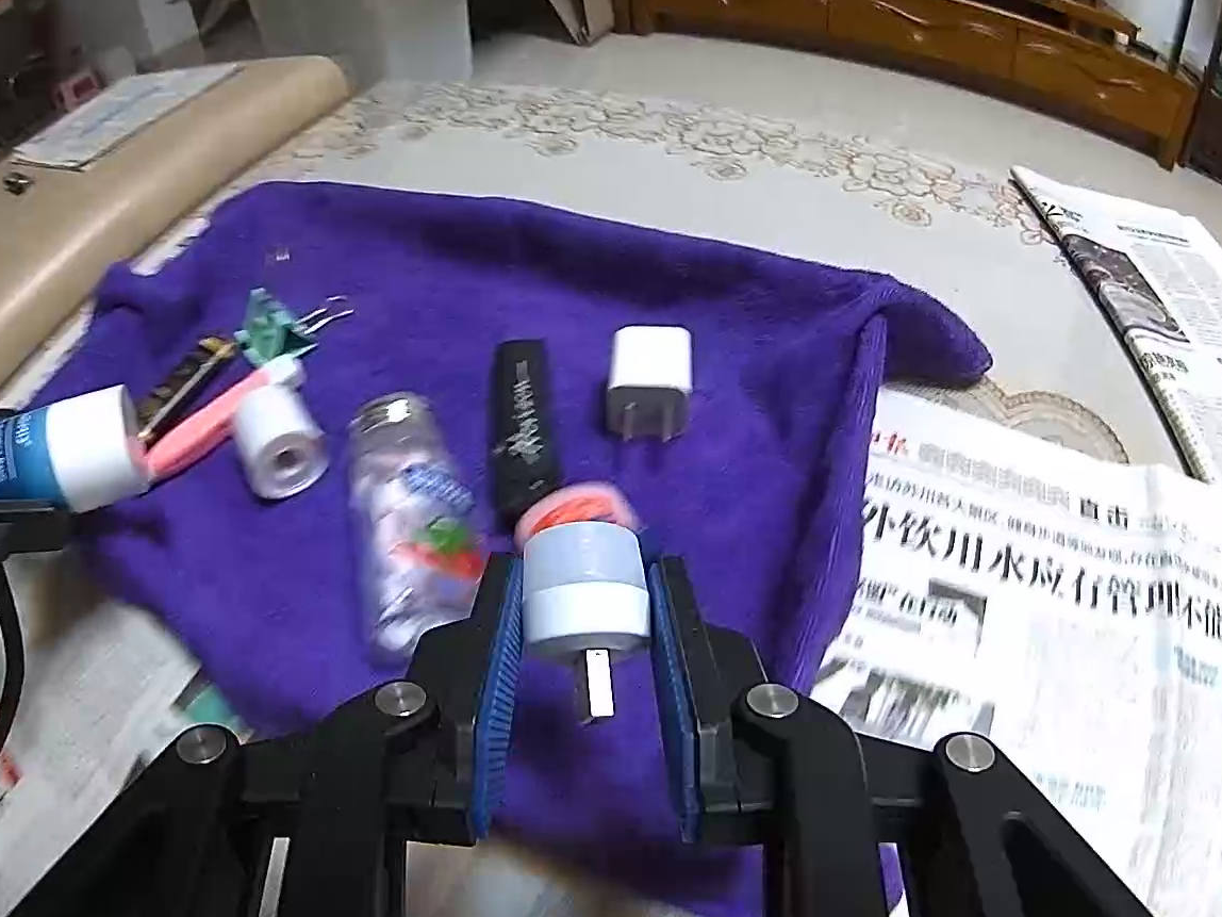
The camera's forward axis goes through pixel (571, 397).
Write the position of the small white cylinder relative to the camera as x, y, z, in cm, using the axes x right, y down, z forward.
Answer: (-10.3, 1.0, 20.5)
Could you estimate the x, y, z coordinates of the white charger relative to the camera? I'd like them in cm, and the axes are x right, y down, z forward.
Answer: (2.0, -0.9, 21.0)
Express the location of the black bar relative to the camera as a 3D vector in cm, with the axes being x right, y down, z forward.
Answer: (-2.2, 0.6, 21.9)
